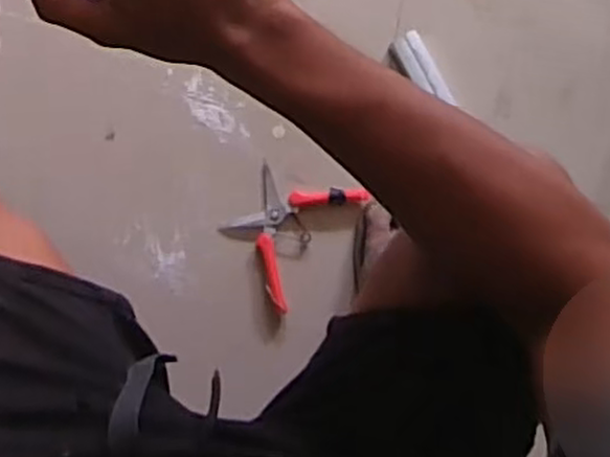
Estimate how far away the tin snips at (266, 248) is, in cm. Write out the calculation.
Endpoints: (367, 191), (276, 313)
Physical size: about 18.1 cm
Apparent size = sqrt((367 - 276)^2 + (313 - 191)^2) = 152 px
Focal length: about 770 px
Depth = focal length * physical size / apparent size = 770 * 18.1 / 152 = 91.7 cm
